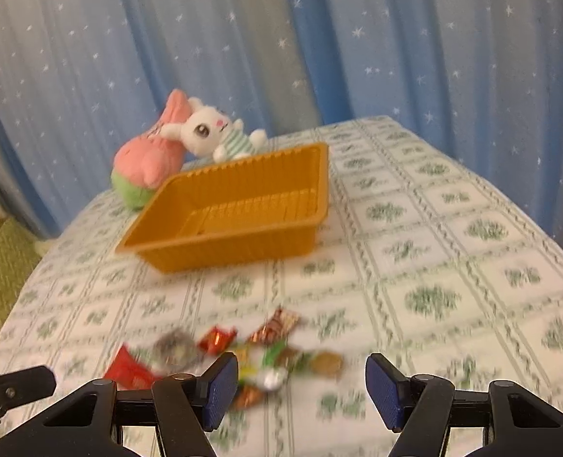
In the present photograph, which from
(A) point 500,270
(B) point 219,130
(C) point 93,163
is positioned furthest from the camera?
(C) point 93,163

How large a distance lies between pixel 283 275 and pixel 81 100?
1008mm

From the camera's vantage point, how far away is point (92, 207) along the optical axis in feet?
2.698

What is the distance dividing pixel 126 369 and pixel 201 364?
0.070 metres

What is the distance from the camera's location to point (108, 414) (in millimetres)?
68

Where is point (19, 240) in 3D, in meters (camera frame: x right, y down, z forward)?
(-1.045, 0.011, 1.180)

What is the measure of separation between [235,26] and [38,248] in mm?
1128

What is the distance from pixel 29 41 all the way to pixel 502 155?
1528mm

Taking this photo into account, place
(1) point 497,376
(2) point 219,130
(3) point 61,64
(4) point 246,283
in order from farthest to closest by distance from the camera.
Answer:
(3) point 61,64 → (2) point 219,130 → (4) point 246,283 → (1) point 497,376

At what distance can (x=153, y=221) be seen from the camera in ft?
1.673

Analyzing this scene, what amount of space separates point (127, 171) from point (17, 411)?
18.24 inches

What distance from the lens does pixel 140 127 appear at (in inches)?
40.96

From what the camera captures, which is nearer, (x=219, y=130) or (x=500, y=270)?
(x=500, y=270)

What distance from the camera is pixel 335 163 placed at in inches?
24.90

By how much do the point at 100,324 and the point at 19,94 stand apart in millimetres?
1203

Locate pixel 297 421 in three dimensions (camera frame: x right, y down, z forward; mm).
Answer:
(11, 144, 246)

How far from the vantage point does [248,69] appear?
35.70 inches

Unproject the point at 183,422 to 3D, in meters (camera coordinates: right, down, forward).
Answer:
(-0.022, 0.041, 0.068)

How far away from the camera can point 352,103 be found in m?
0.893

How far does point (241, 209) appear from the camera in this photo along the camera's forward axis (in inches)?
22.21

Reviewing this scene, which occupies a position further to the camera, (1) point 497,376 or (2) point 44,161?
(2) point 44,161

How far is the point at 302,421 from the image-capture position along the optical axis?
0.799 ft

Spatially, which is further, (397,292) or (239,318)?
(239,318)
